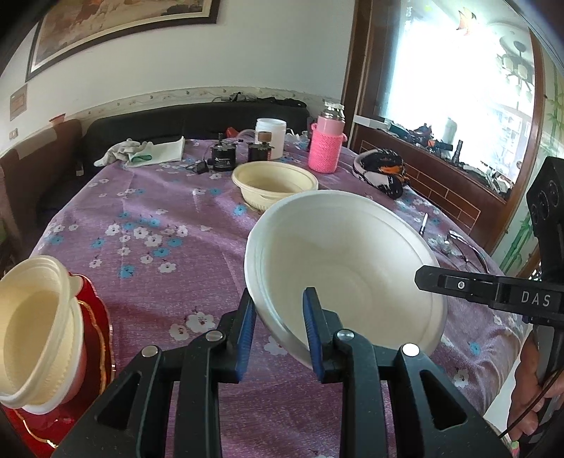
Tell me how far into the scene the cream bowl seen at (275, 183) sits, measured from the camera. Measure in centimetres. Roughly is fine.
42 centimetres
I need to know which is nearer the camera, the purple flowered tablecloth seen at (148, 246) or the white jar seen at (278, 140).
the purple flowered tablecloth
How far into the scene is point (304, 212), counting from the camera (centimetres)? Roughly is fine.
17 centimetres
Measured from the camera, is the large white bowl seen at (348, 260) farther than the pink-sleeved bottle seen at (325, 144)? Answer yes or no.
no
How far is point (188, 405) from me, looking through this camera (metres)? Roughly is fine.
0.04 metres
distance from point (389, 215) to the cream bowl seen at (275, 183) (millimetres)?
279 millimetres
